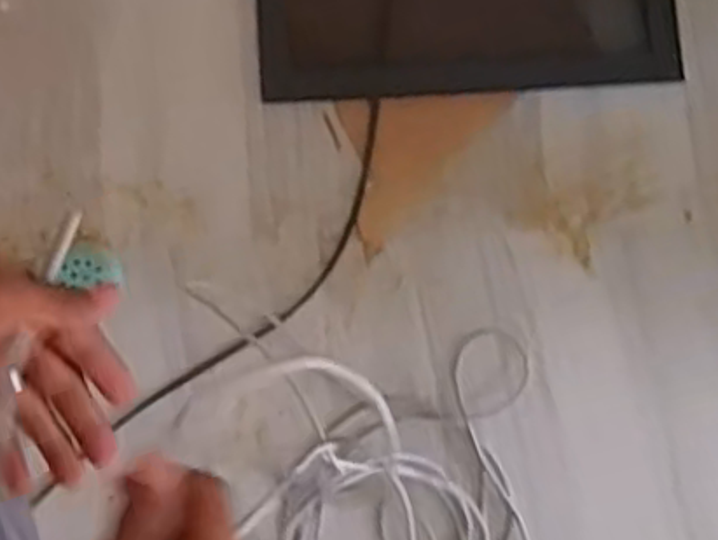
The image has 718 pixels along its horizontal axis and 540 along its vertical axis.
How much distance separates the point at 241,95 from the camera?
55.27 inches

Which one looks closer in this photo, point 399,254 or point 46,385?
point 46,385

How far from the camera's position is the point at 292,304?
141.7 cm

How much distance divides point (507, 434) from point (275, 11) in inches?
26.72

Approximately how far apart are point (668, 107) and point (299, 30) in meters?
0.523

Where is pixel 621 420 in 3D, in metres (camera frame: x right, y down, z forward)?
(0.357, 0.202, 1.509)

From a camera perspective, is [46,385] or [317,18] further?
[317,18]

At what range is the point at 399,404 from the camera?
140.4 centimetres

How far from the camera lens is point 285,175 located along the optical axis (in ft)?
4.664

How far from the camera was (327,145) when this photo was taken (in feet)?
4.722

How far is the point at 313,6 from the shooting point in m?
1.445

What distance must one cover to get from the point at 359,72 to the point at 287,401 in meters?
0.468

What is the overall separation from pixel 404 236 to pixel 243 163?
24.7 cm

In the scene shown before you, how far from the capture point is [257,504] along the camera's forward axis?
1.341m

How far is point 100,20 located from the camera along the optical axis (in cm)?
139.8

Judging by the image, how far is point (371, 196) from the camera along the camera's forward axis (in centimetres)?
144.7

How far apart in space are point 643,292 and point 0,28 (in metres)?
0.989

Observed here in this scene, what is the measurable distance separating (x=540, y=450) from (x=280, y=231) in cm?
47.3

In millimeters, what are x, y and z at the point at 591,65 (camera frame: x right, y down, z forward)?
(323, -289, 1457)

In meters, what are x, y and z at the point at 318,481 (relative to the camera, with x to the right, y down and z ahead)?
(-0.055, 0.264, 1.338)
